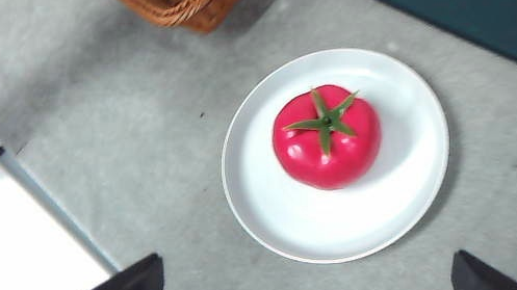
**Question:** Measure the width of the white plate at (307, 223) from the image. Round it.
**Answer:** roughly 19 cm

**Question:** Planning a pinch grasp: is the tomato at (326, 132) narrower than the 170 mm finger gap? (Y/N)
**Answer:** Y

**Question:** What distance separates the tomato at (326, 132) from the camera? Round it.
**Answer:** roughly 33 cm

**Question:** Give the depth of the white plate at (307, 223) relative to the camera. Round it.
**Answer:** roughly 37 cm

